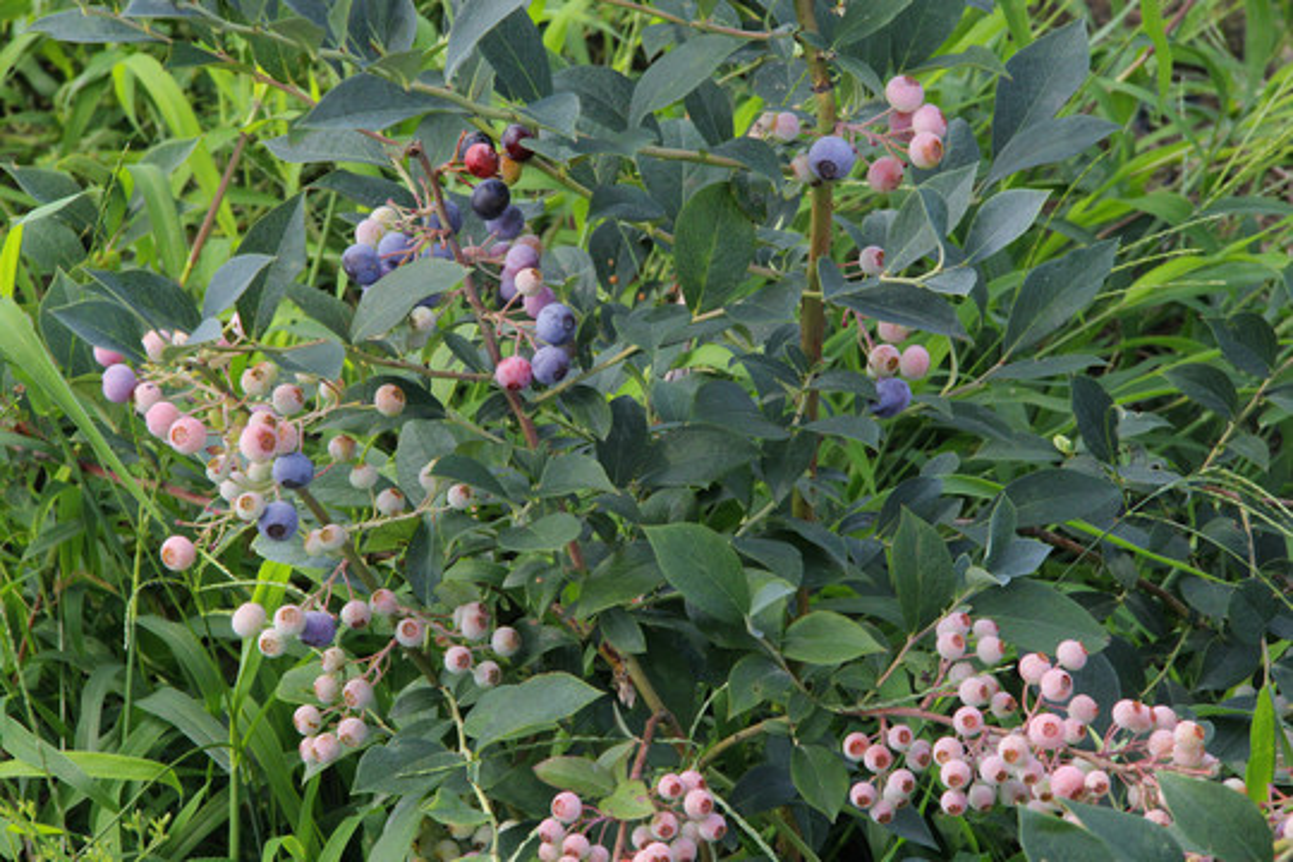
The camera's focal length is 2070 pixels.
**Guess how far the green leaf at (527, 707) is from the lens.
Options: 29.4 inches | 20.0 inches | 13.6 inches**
29.4 inches

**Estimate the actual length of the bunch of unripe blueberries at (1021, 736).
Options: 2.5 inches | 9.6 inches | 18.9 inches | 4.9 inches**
4.9 inches

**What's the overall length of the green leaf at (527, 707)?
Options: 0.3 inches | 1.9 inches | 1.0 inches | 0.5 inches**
1.9 inches

